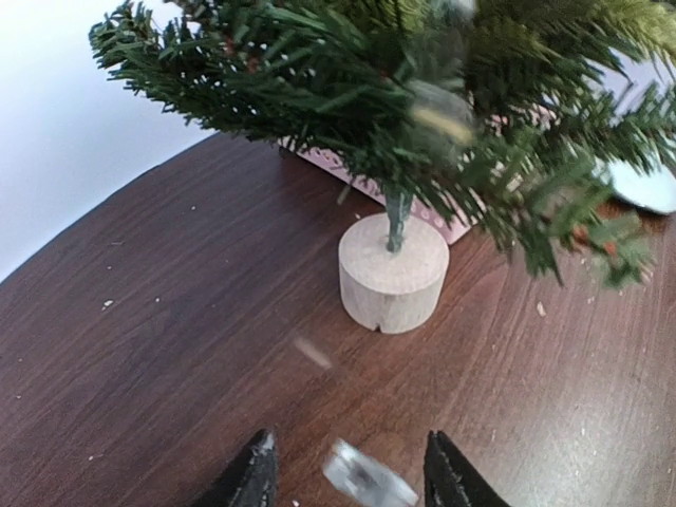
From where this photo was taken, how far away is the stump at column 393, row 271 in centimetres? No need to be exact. Roughly 23 cm from the viewpoint.
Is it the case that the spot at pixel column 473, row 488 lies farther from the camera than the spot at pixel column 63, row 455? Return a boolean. False
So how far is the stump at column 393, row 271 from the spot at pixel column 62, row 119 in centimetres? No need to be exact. Around 43 cm.
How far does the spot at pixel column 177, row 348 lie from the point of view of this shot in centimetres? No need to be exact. The depth is 25 cm.
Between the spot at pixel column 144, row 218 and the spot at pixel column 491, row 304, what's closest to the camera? It looks like the spot at pixel column 491, row 304 is nearer.
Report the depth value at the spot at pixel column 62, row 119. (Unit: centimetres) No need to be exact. Estimated at 32 cm.
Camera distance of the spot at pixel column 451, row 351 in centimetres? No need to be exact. I'd estimate 24 cm.
